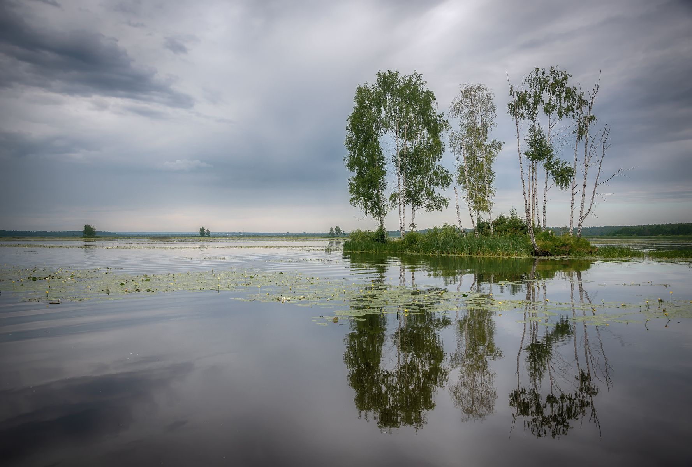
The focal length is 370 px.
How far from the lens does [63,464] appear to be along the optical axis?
3.29 m

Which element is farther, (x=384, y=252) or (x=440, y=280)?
(x=384, y=252)

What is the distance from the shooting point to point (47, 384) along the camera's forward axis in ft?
16.5

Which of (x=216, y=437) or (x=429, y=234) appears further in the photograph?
(x=429, y=234)

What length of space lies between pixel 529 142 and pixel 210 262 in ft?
96.0

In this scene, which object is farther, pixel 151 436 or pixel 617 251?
pixel 617 251

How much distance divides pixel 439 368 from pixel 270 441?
2773 millimetres

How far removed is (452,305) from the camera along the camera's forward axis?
9938 millimetres

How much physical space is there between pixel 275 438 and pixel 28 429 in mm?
2637

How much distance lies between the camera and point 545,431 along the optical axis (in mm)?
3762

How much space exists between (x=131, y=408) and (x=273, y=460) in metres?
2.16

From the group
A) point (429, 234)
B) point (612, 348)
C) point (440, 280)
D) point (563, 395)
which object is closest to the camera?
point (563, 395)

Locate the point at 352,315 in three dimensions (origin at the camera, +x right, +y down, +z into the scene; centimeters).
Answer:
(16, 204, 912)

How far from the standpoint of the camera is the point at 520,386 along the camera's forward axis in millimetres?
4777

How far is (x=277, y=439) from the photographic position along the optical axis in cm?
367

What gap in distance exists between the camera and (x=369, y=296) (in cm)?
1163

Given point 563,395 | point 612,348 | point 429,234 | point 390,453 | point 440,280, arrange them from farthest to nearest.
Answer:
point 429,234 > point 440,280 > point 612,348 > point 563,395 > point 390,453

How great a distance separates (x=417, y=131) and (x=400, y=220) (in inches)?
390

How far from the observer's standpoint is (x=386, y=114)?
132 feet

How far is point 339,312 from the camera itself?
944 cm

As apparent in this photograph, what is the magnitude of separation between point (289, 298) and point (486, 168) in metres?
39.9

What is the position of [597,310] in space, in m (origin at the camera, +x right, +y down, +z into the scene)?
(6.39, 1.96, 9.30)

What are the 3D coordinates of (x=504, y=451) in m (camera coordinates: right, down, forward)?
(1.48, 2.04, 3.41)
